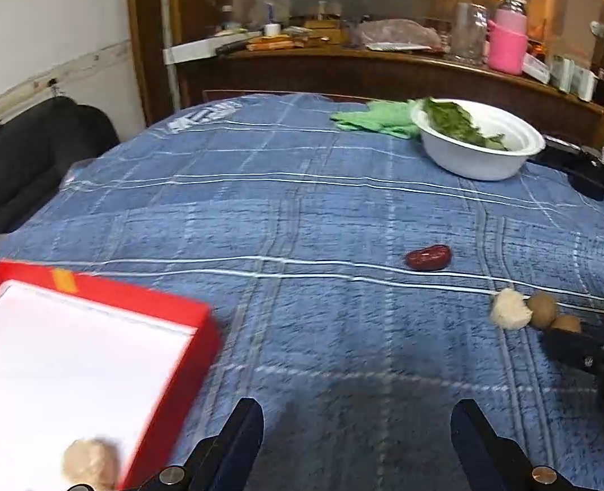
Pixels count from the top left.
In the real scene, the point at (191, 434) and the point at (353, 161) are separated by 30.4 centimeters, point to point.
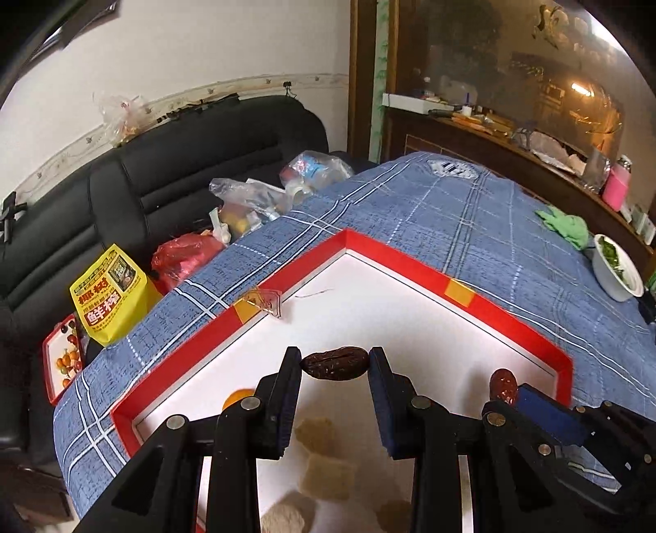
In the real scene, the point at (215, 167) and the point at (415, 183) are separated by 78.1 centimeters, point to point.
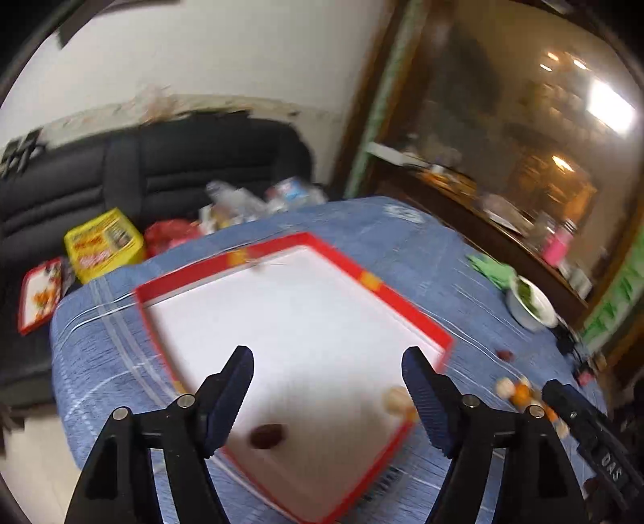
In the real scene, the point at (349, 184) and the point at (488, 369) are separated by 140.7 centimeters, point to point.
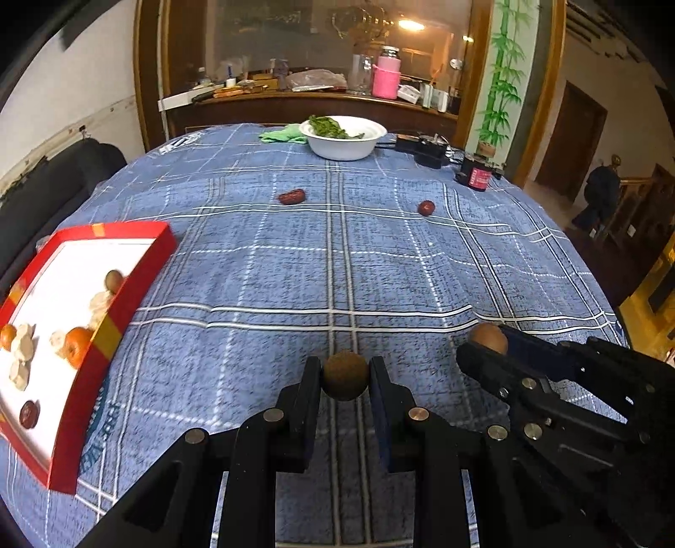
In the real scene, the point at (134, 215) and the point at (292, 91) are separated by 67.4 centimeters, point to point.
